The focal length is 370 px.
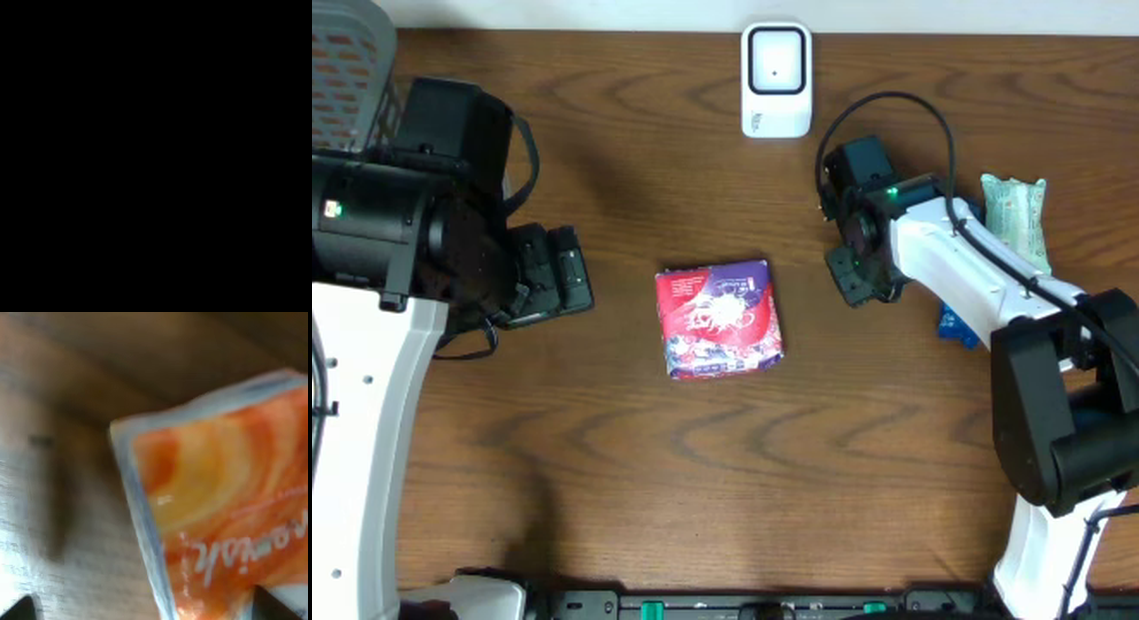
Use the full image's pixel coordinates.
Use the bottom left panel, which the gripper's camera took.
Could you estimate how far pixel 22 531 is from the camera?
4.05 inches

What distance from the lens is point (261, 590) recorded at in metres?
0.09

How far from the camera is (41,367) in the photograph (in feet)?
0.31

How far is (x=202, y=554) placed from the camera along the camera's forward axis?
3.46 inches

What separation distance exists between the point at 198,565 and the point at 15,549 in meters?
0.05

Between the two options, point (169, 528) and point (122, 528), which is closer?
point (169, 528)

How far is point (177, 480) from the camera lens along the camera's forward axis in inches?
3.23

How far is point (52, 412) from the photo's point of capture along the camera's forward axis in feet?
0.32

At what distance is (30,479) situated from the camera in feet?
0.33

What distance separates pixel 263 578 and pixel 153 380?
0.193 feet

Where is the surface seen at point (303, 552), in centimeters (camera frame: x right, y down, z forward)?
(3.7, 2.2, 9.4)

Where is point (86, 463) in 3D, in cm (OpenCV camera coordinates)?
(-1.9, -0.1, 10.2)

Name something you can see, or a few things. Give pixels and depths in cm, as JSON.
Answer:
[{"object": "orange-and-white foil sachet", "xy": [241, 511], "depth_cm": 8.8}]

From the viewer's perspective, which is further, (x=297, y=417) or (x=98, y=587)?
(x=98, y=587)

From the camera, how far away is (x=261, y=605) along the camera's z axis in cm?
8.3

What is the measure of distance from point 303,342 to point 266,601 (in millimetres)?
71

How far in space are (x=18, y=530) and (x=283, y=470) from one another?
0.07 meters
